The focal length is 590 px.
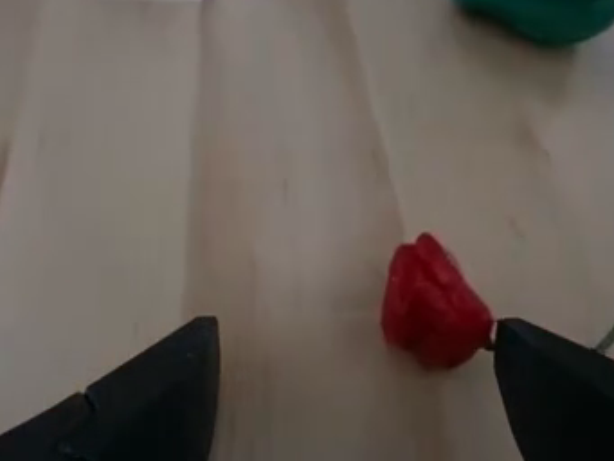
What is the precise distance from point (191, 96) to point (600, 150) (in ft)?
0.374

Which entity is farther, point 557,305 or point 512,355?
point 557,305

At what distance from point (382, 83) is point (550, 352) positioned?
0.102 m

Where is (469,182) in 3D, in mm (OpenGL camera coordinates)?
(42, 12, -150)

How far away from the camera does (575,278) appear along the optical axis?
0.444 feet

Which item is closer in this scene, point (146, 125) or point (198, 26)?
point (146, 125)

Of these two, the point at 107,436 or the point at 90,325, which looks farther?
the point at 90,325

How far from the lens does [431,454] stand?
4.21 inches

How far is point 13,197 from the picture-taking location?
0.131m

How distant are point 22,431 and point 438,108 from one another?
13.5 centimetres

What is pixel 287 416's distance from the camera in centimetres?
10.8

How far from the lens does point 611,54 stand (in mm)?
191

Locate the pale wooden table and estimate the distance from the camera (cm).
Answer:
[51,189], 13.4 cm

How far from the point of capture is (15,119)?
5.74 inches

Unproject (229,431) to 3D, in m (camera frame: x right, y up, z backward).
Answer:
(-0.014, -0.037, -0.106)

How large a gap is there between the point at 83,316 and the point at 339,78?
97 millimetres

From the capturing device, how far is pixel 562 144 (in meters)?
0.162

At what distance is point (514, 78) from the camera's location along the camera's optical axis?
0.583 feet
